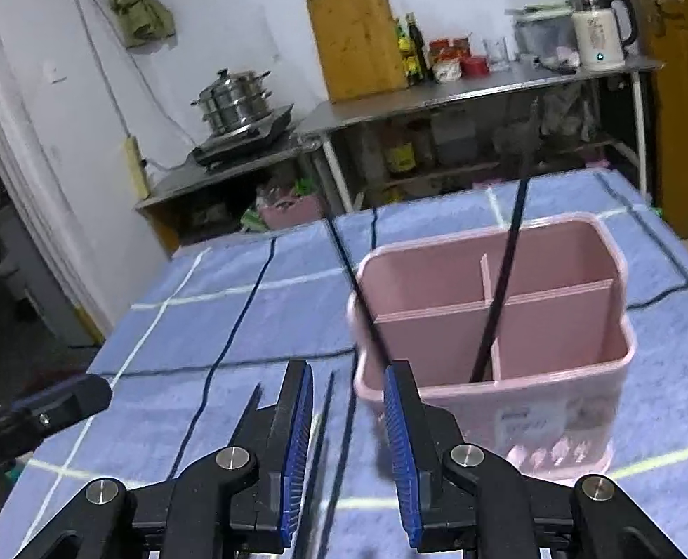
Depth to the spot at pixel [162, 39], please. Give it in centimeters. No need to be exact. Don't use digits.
One hundred fifty-four centimetres.
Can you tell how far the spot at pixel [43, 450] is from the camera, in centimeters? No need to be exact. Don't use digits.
Forty-one centimetres.
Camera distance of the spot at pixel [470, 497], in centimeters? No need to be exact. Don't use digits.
Seven centimetres.
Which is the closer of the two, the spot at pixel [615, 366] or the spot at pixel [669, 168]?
The spot at pixel [615, 366].
